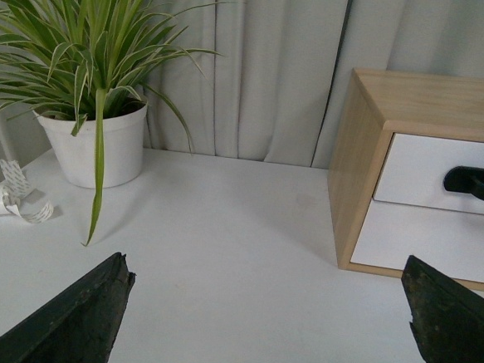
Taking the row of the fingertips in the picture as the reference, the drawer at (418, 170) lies above it.
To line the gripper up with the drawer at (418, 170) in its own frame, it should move 0.190 m to the right and 0.074 m down.
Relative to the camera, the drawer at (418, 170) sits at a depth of 0.348 m.
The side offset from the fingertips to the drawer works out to 0.190 m to the right.
